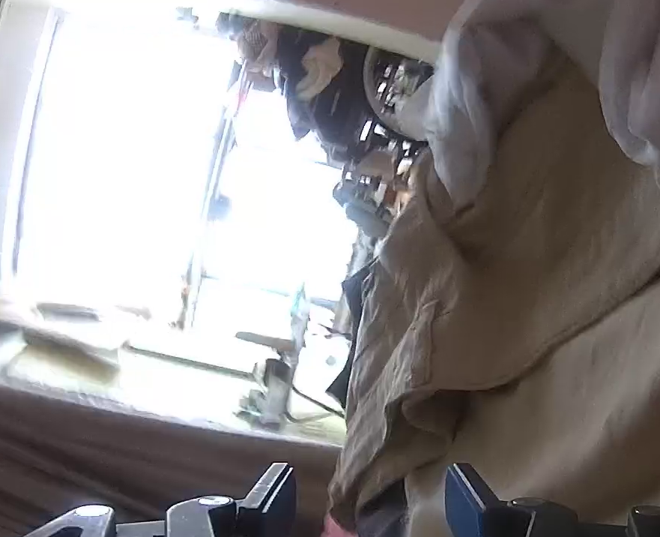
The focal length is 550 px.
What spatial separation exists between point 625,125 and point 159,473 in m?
1.664

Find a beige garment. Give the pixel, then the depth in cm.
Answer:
[600,317], 16.7 cm

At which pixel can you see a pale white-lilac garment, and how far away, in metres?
[637,17], 0.158 metres

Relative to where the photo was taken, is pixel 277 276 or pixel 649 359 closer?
pixel 649 359

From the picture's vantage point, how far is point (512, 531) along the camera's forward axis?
0.290 feet

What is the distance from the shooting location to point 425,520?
226mm

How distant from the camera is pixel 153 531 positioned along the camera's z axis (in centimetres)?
8.4

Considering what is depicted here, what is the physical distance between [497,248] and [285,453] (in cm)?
144.2

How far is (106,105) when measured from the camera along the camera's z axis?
2.939 m

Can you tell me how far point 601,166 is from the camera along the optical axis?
204 mm

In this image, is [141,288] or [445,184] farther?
[141,288]

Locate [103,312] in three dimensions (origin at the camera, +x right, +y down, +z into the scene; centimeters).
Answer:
(-110.2, 18.6, 256.2)

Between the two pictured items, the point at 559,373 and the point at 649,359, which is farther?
the point at 559,373

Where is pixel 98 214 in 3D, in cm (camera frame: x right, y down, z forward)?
(-134.2, -33.9, 306.5)

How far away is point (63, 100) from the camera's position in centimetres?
291.2

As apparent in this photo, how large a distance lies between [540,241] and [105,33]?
128.02 inches

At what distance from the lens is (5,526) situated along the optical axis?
1.514 meters

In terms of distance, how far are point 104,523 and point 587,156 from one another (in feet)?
0.709

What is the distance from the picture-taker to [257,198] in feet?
10.187

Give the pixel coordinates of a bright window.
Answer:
(113, 167)
